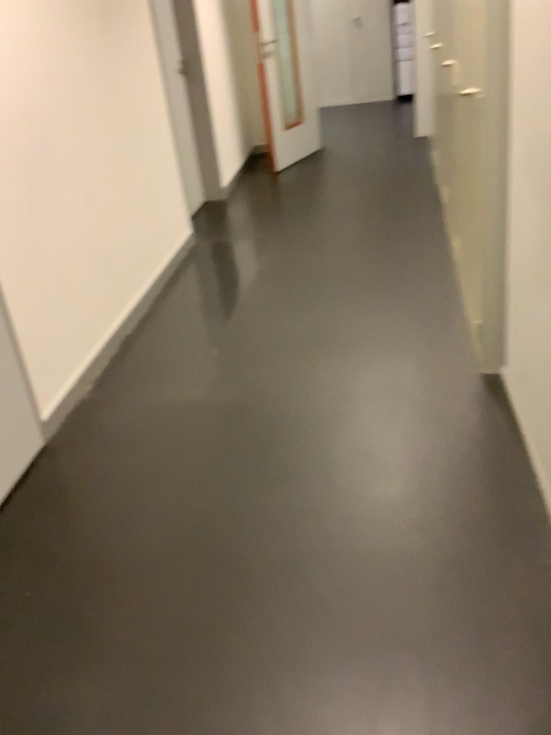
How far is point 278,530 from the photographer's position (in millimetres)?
2128

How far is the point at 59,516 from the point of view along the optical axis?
2312 millimetres

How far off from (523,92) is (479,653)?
4.40ft

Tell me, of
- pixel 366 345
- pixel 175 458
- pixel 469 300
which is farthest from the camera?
pixel 366 345

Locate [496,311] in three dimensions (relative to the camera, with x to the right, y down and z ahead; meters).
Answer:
(0.72, -0.18, 2.38)

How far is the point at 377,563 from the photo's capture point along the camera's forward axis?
195 cm

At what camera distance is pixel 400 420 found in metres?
2.57

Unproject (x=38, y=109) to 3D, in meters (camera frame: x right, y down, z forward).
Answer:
(-0.93, -1.02, 2.91)

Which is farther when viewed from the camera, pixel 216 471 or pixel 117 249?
pixel 117 249

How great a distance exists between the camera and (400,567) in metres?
1.93

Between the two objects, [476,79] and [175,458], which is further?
[175,458]

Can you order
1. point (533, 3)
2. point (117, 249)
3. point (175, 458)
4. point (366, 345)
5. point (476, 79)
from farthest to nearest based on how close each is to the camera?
point (117, 249) → point (366, 345) → point (175, 458) → point (476, 79) → point (533, 3)

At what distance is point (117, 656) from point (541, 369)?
124 cm

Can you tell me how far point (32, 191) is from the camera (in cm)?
283

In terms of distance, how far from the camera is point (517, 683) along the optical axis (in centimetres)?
157

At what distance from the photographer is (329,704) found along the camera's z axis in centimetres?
158

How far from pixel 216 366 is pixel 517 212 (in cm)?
155

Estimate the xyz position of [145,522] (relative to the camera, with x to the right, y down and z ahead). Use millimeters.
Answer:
(-396, 471, 2228)

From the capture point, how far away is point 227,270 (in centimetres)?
419

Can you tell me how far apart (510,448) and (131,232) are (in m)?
2.42

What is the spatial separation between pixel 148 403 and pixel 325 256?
68.9 inches

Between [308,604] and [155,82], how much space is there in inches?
141

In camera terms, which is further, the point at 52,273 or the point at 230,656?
the point at 52,273
